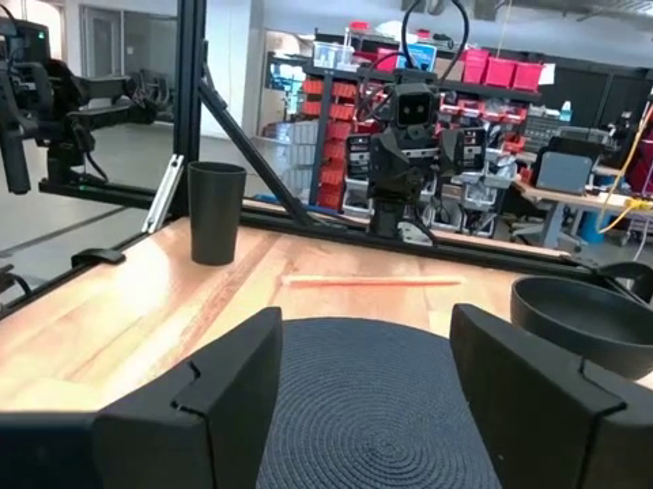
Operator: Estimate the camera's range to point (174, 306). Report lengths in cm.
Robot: 47.9 cm.
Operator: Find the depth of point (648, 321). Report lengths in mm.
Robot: 460 mm.
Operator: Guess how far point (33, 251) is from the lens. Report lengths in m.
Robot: 2.461 m.
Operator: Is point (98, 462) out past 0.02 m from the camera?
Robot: Yes.
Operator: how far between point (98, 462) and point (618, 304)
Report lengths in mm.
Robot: 578 mm.
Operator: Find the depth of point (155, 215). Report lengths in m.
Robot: 0.699 m.
